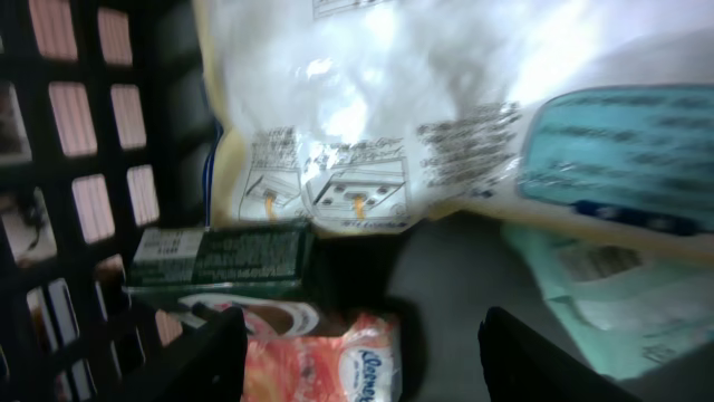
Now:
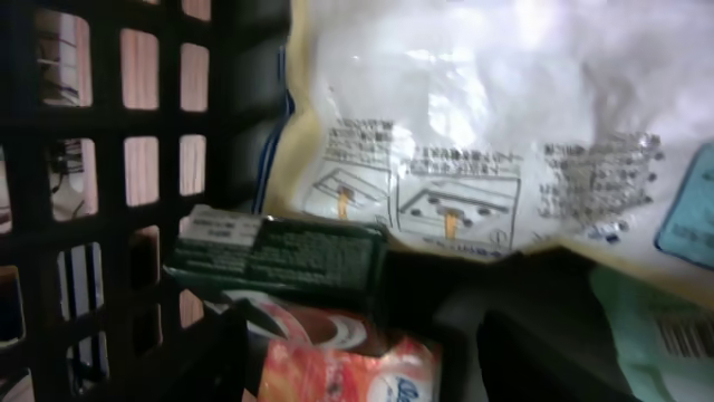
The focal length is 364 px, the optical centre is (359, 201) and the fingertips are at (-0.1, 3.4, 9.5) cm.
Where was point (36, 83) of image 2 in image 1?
out of view
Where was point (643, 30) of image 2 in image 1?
[474, 19]
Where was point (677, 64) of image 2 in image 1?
[513, 40]
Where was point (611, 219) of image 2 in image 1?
[484, 178]
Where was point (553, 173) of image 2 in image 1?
[428, 149]
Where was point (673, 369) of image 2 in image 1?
[581, 294]
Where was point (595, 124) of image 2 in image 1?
[455, 102]
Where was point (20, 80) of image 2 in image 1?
out of view
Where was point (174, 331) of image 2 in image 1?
[156, 349]
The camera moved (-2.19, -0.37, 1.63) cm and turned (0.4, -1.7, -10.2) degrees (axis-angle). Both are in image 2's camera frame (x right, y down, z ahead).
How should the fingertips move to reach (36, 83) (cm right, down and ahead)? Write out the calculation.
Match in image 1: out of view, so can't triangulate
Depth ≈ 9.7 cm
Right of the camera ≈ -8.8 cm
Down from the camera ≈ -3.2 cm
Offset = (right, down, depth) − fingertips = (-8.8, -3.2, 9.7) − (-0.1, 3.4, 9.5) = (-8.7, -6.6, 0.2) cm
Between the fingers? no
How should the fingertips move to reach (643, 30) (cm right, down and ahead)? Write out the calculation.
Match in image 1: (474, 19)
Lens distortion: small
With the camera's turn undone = (474, 19) rotated by (-0.4, 1.7, 10.2) degrees = (516, 44)
Disparity in x = 516 − 643 = -127 px
Pixels from centre = 516 − 359 = 157 px
Depth = (focal length × move right − pixels from centre × move ahead) / disparity = (364 × (-2.19) − 157 × 1.63) / (-127) = (-797.16 − 255.91) / (-127) = -1053.07 / (-127) = 8.3 cm
Right of the camera = (x − centre x) × depth / focal length = (643 − 359) × 8.3 / 364 = 6.5 cm
Down from the camera = (y − centre y) × depth / focal length = (30 − 201) × 8.3 / 364 = -3.9 cm
Offset = (right, down, depth) − fingertips = (6.5, -3.9, 8.3) − (-0.1, 3.4, 9.5) = (6.6, -7.3, -1.2) cm
Between the fingers? no
